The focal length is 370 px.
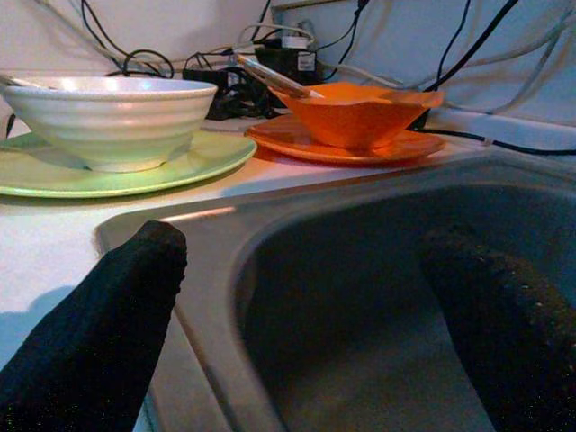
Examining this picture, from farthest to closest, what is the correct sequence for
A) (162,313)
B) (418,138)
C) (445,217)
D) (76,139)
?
(418,138) → (445,217) → (76,139) → (162,313)

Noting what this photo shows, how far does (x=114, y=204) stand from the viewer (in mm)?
239

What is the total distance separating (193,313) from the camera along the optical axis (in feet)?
0.482

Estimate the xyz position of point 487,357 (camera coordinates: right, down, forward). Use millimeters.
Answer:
(40, 30, 73)

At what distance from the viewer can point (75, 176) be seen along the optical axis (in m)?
0.273

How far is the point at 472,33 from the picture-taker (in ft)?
1.479

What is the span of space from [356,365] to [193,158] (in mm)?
238

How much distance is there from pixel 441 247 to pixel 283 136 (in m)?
0.360

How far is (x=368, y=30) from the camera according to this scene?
616mm

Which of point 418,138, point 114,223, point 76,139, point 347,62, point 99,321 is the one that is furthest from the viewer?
point 347,62

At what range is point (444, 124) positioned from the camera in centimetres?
52.3

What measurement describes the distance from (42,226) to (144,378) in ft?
0.584

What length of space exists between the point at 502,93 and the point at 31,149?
0.528m

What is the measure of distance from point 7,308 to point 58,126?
133 mm

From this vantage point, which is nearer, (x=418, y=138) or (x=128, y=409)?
(x=128, y=409)

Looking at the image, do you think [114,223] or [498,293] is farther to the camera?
[114,223]

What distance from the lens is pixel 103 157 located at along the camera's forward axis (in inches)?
10.35

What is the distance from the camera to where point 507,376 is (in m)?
0.068

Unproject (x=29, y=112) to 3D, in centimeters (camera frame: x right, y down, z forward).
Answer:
(-16.7, -6.2, 23.1)

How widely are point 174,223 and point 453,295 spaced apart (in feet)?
0.560

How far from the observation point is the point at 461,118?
50.3 cm

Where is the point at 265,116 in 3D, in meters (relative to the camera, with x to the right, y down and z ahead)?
(-0.040, -0.154, 0.598)
